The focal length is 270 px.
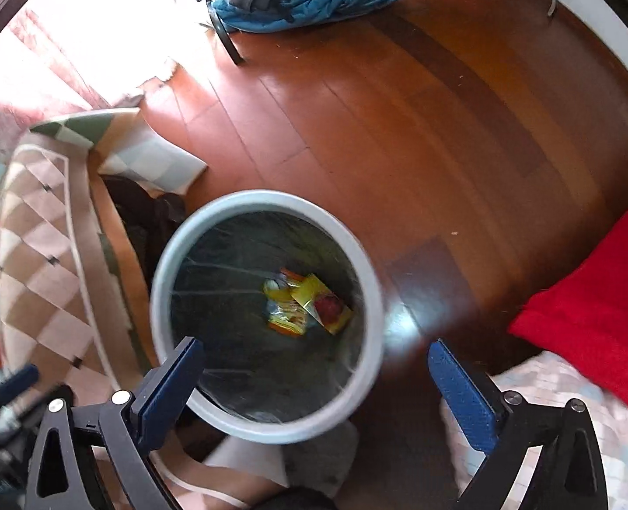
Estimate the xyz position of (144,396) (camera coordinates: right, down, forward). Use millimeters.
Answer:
(-54, 45, 65)

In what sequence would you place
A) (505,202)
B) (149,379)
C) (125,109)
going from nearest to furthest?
(149,379)
(125,109)
(505,202)

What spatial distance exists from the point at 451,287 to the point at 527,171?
12.79 inches

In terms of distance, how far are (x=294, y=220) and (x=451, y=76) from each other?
58.7 centimetres

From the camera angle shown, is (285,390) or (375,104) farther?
(375,104)

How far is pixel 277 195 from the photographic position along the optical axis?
0.806 ft

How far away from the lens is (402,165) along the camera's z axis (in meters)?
0.499

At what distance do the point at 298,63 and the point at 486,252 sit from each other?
2.117 feet

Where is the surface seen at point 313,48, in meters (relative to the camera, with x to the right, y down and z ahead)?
(-0.001, -0.574, 0.589)

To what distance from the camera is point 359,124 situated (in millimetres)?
530

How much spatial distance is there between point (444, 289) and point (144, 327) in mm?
493

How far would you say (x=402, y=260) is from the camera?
0.479 meters

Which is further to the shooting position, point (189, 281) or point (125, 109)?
point (125, 109)

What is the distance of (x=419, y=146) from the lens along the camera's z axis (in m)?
0.496

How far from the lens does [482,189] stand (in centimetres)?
45.7

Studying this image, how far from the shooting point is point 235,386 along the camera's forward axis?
0.957 ft

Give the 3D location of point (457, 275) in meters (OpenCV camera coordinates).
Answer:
(0.267, 0.036, 0.452)

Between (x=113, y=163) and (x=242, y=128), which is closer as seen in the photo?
(x=113, y=163)

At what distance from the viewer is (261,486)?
0.696ft

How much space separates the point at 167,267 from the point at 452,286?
46.0 centimetres

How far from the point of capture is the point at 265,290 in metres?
0.477

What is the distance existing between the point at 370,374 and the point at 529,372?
18.5cm

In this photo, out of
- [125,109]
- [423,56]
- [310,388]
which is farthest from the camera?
[423,56]
